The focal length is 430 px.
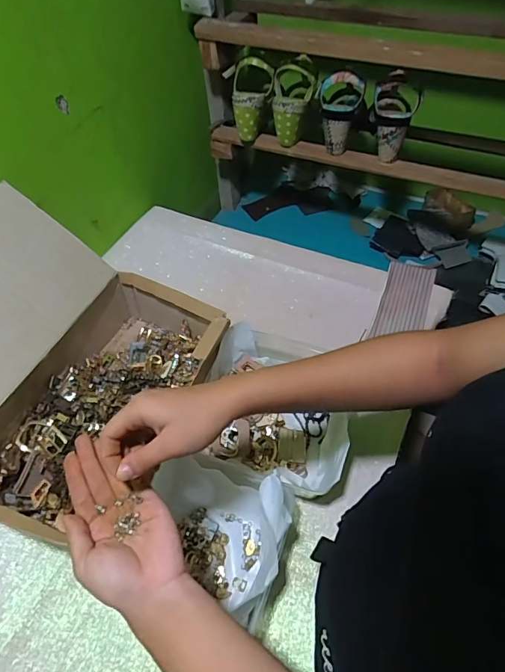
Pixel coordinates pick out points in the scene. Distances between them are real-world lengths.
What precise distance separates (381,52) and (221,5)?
385 mm

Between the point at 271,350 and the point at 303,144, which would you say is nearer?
the point at 271,350

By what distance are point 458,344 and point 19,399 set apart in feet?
1.706

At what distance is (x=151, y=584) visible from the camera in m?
0.327

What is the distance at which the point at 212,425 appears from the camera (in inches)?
13.96

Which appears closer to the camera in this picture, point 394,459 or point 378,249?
point 394,459

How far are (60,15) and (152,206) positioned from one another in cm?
36.2

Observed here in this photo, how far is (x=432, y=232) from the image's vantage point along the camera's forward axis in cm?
99.6

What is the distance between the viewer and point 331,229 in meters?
1.087

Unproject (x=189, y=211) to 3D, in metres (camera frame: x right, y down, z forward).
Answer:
(-0.155, -0.311, 1.053)

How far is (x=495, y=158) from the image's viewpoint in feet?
2.851

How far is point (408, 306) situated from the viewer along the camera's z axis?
0.718 meters

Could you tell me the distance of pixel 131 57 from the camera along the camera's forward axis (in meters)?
0.758

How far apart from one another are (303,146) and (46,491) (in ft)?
2.379

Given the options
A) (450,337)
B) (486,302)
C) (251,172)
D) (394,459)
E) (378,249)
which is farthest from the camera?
(251,172)

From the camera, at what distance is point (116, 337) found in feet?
2.341

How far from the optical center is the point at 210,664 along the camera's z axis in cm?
30.6

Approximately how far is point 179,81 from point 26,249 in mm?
516

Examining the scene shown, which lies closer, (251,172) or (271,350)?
(271,350)

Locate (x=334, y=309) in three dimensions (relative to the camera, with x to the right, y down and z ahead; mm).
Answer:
(143, -47, 732)

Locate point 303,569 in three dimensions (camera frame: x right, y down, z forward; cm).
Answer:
(5.9, 26.8, 50.1)

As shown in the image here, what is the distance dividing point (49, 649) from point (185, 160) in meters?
0.894

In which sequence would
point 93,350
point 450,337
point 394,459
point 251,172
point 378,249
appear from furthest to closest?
1. point 251,172
2. point 378,249
3. point 93,350
4. point 394,459
5. point 450,337
